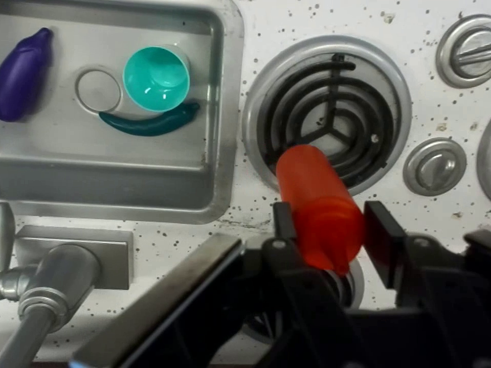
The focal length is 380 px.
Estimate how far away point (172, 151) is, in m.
0.374
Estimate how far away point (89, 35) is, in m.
0.331
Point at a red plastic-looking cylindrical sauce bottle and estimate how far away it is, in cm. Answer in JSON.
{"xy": [328, 217], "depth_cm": 15.9}
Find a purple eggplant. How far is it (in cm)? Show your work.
Pixel: (19, 78)
Edges: (0, 119), (44, 27)
Size in pixels = sqrt((44 - 0)^2 + (119 - 27)^2) = 102 px
Physical size ≈ 8.8 cm
Distance from the camera = focal length * physical size / size in pixels = 380 * 8.8 / 102 = 32.8 cm
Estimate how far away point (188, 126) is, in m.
0.363
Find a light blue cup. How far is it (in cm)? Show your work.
Pixel: (155, 72)
Edges: (155, 46), (157, 112)
Size in pixels = sqrt((157 - 155)^2 + (112 - 46)^2) = 66 px
Physical size ≈ 4.8 cm
Distance from the camera = focal length * physical size / size in pixels = 380 * 4.8 / 66 = 27.6 cm
